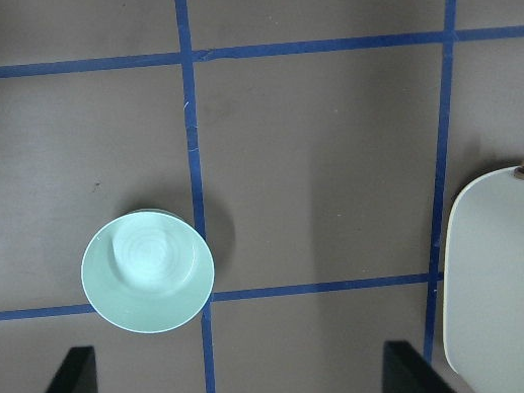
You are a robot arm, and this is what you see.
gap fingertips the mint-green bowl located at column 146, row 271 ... 31 centimeters.
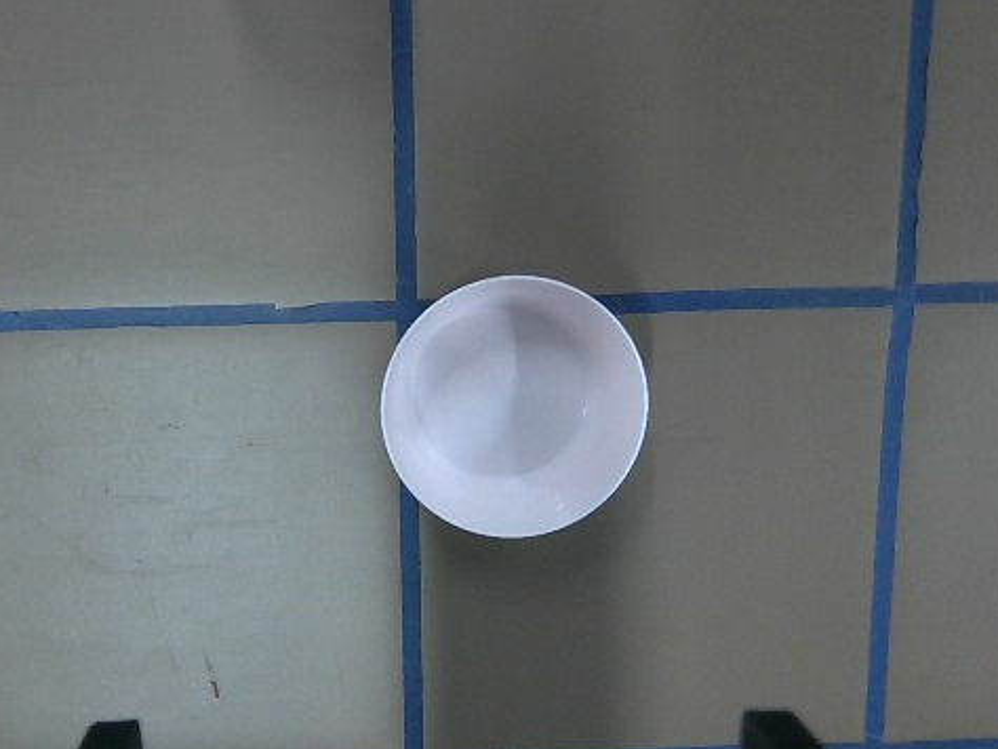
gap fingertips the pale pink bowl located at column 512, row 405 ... 33 centimeters.
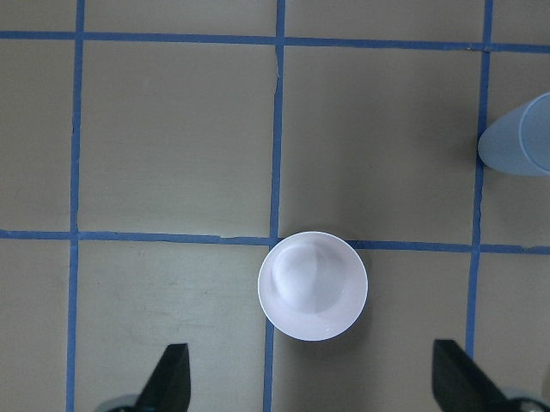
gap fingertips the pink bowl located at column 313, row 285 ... 32 centimeters.
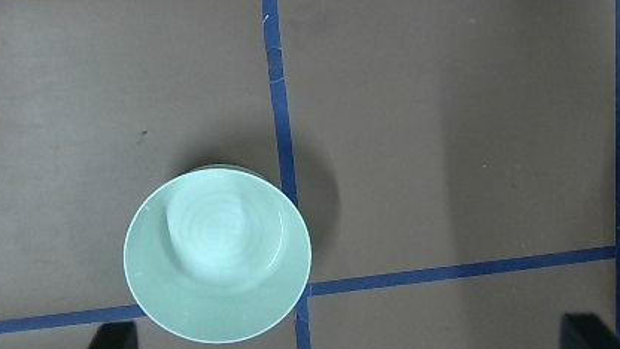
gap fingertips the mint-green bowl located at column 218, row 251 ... 33 centimeters.
